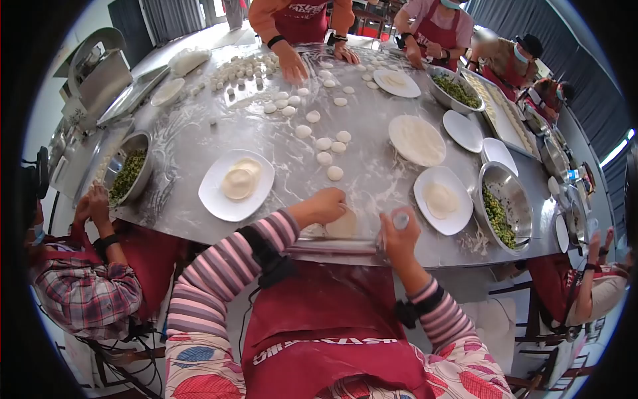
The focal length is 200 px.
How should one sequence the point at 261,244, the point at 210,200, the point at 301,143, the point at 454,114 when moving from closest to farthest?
1. the point at 261,244
2. the point at 210,200
3. the point at 301,143
4. the point at 454,114

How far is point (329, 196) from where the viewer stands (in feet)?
1.210

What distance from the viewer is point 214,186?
1.451 ft

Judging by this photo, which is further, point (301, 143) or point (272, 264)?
point (301, 143)

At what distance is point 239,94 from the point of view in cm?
60.8

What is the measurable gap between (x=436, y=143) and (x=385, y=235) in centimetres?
34.6

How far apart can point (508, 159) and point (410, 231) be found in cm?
61.8

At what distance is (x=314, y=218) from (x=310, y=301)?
19.7 cm

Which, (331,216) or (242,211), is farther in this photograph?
(242,211)

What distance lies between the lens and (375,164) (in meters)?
0.514

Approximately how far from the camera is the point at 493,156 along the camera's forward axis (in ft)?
1.760

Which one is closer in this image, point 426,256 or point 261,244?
point 261,244

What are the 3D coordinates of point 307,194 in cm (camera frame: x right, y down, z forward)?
(-5.0, -1.4, 46.8)

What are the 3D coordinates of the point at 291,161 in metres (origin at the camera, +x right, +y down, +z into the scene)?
(-0.095, -0.099, 0.499)

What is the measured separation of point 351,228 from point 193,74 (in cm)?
104.7

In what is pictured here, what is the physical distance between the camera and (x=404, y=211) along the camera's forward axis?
0.340m

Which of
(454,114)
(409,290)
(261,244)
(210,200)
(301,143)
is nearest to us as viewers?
(261,244)

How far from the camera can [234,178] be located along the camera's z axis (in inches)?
17.54

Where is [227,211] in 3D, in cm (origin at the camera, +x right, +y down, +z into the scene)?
(-23.2, 2.3, 42.2)

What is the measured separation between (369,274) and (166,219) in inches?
21.86

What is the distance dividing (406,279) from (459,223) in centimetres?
24.9

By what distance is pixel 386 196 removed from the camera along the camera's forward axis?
481 millimetres

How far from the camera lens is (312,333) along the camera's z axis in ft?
1.070
